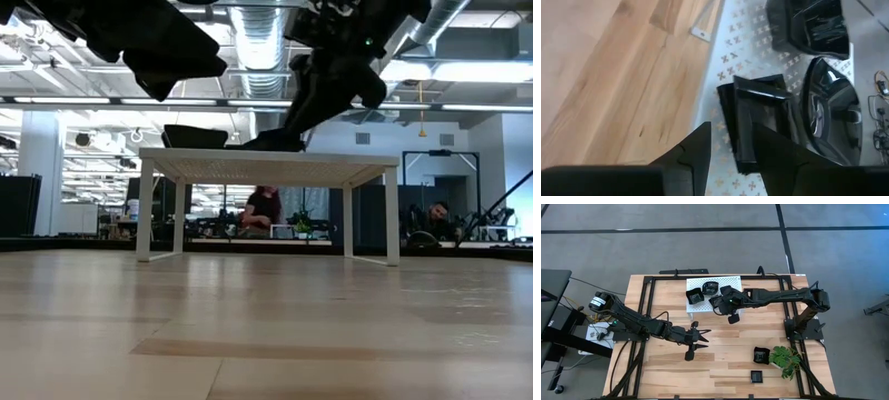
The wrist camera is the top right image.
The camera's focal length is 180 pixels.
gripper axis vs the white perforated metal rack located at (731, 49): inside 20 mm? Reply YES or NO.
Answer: NO
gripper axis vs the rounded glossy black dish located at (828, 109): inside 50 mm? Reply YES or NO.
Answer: NO
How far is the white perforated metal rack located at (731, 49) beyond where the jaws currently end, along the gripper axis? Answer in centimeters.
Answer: Estimated 6.6 cm.
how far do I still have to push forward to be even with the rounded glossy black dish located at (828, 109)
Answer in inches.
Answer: Looks like 2.4 in.
